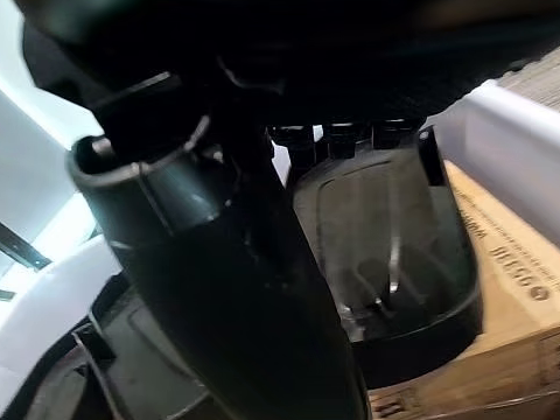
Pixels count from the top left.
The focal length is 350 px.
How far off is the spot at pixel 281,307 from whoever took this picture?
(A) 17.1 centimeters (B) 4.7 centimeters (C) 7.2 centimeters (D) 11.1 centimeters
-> C
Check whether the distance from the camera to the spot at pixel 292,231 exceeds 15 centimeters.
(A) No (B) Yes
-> A
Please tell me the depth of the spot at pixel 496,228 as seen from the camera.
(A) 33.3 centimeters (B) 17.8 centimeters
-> B
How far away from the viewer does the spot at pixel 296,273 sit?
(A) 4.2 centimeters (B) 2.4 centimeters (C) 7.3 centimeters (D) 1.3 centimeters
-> C
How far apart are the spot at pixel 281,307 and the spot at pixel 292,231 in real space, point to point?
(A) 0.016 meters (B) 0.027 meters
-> A
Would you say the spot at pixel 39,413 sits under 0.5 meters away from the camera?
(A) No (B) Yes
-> B
